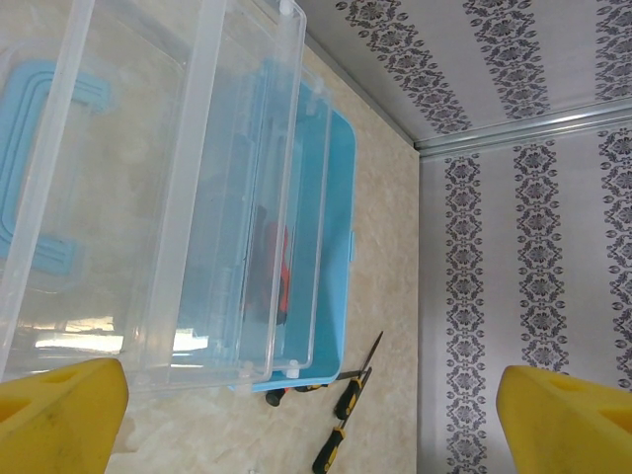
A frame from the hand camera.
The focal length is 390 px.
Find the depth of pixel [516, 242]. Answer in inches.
28.4 inches.
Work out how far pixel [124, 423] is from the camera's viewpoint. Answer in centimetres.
27.1 centimetres.
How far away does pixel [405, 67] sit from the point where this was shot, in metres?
0.597 metres.
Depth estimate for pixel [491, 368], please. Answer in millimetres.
708 millimetres.
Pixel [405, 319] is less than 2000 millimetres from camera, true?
Yes.
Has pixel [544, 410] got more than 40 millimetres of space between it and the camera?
Yes.
